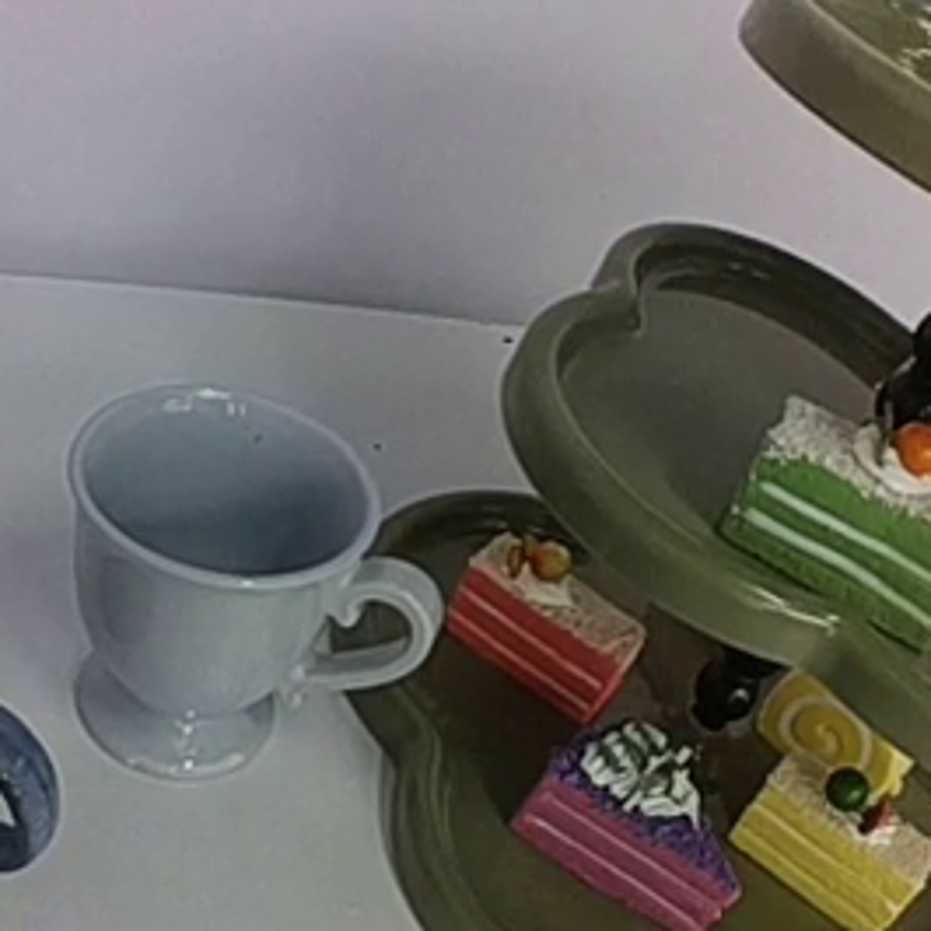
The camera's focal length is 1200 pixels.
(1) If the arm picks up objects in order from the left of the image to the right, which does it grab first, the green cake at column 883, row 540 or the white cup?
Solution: the white cup
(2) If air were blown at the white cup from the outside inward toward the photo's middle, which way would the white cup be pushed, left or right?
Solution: right
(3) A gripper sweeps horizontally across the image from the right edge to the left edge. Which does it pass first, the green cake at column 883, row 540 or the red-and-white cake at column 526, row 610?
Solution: the green cake
